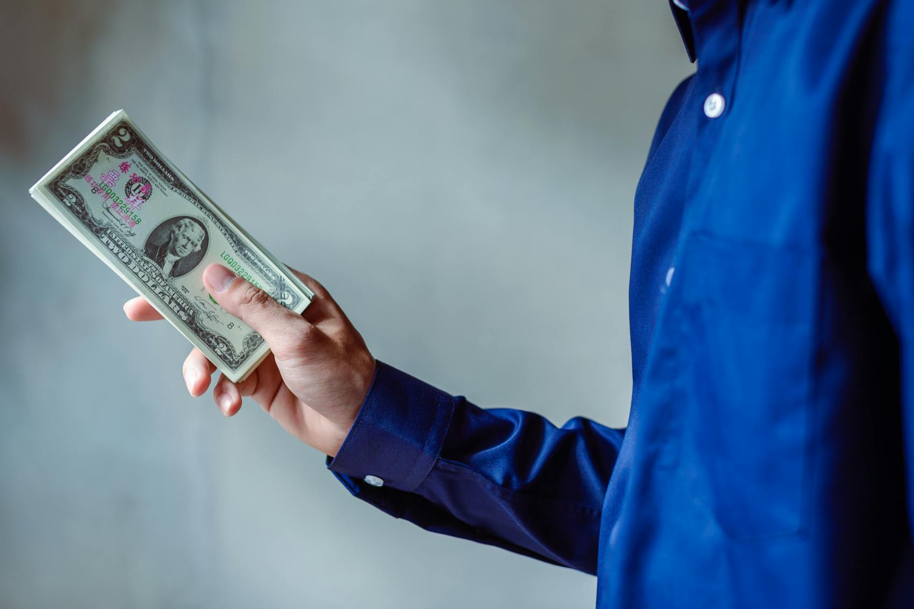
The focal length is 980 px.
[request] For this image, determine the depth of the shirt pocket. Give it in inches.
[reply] about 15.6 inches
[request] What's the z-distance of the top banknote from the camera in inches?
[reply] about 24.0 inches
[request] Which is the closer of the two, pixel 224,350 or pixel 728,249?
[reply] pixel 728,249
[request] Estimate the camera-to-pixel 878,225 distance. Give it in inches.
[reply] about 14.4 inches
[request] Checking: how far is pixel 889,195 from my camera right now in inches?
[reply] about 14.3 inches
